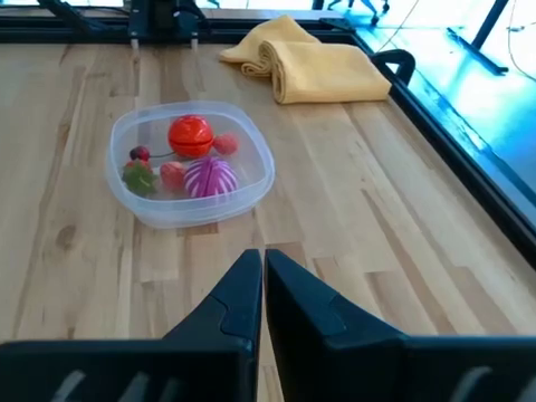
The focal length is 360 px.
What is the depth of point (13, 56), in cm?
59.8
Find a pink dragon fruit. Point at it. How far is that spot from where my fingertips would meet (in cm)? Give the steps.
Where the fingertips would meet: at (266, 265), depth ≈ 10.9 cm
Pink dragon fruit: at (210, 179), depth ≈ 37.9 cm
Ahead = object depth − fingertip depth = 37.9 − 10.9 = 27.0 cm
Right of the fingertips ≈ -3.2 cm
Down from the fingertips ≈ -4.4 cm
Distance = √(ahead² + right² + down²) = √(27.0² + (-3.2)² + (-4.4)²) = 27.5 cm
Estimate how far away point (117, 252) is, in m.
0.35
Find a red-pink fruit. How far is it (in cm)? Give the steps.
Location: (173, 171)
Edges: (173, 162), (173, 191)
Apparent size = 191 − 162 = 29 px
True size ≈ 3.3 cm
Distance = focal length × true size ÷ apparent size = 360 × 3.3 ÷ 29 = 41.0 cm
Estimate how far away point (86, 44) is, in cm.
65.0
